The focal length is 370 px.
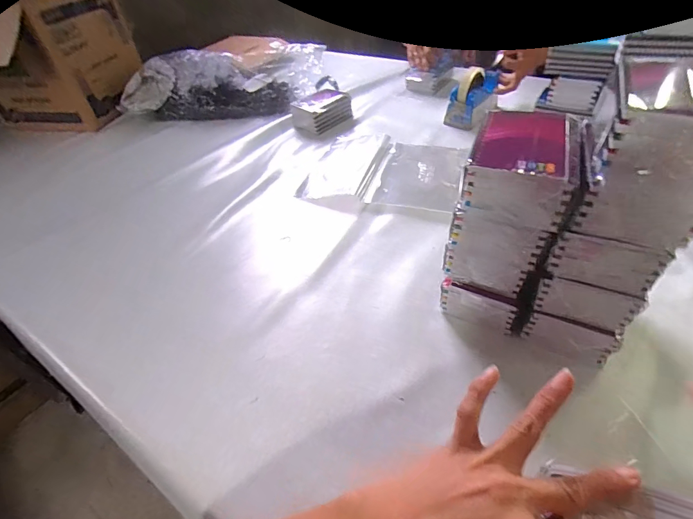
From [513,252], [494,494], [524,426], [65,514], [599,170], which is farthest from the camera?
[65,514]

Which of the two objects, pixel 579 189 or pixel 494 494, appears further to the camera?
pixel 579 189

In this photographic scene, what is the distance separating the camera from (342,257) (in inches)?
23.07

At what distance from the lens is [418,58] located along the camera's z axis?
981mm

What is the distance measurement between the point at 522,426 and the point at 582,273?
20.0 centimetres

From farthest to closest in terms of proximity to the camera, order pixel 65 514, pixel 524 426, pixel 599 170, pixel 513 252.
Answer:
pixel 65 514 > pixel 513 252 > pixel 599 170 > pixel 524 426

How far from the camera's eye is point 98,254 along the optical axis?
0.898 meters

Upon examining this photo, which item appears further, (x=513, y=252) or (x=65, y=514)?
(x=65, y=514)

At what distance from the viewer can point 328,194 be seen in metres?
0.688

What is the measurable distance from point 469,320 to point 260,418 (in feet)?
0.927

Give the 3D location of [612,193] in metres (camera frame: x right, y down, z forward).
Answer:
(0.221, -0.055, 0.305)

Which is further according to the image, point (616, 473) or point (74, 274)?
point (74, 274)

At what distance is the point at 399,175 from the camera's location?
72.1 cm

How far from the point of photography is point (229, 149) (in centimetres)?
86.8

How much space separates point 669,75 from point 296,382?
28.82 inches

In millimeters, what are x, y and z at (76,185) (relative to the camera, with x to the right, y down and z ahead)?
(-614, -168, 836)

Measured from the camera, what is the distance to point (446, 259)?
43.8 centimetres

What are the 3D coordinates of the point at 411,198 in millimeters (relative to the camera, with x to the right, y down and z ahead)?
(120, -112, 679)

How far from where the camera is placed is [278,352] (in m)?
0.460

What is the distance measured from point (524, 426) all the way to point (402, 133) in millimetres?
760

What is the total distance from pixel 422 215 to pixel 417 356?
0.940ft

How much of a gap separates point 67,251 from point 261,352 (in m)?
0.669

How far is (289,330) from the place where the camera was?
47.9 centimetres
